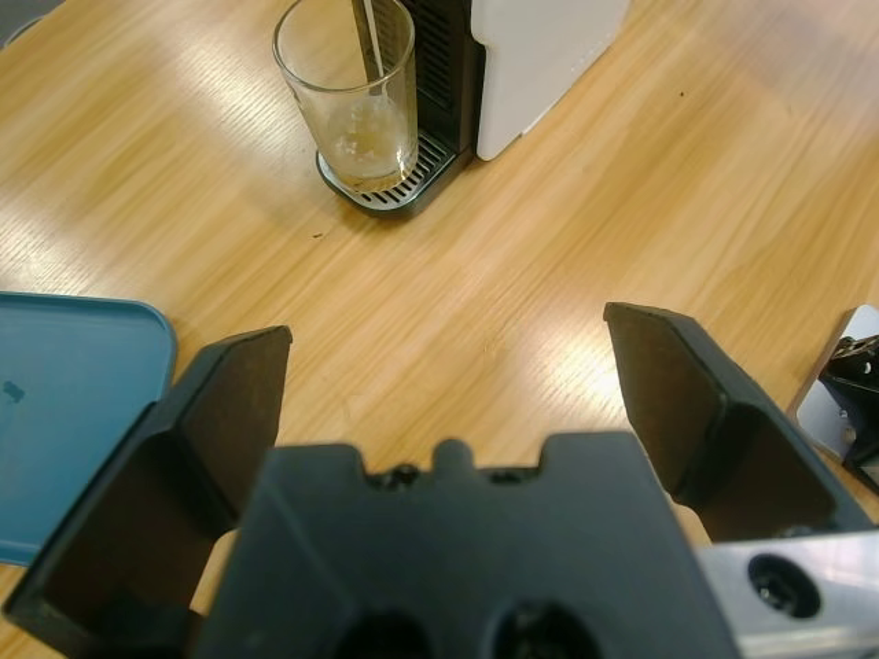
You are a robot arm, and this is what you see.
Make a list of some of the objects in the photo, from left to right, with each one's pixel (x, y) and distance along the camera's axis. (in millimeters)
blue tray: [76, 374]; 269 mm
clear glass cup: [348, 66]; 263 mm
black metal device: [449, 62]; 227 mm
black and white coffee machine: [488, 72]; 233 mm

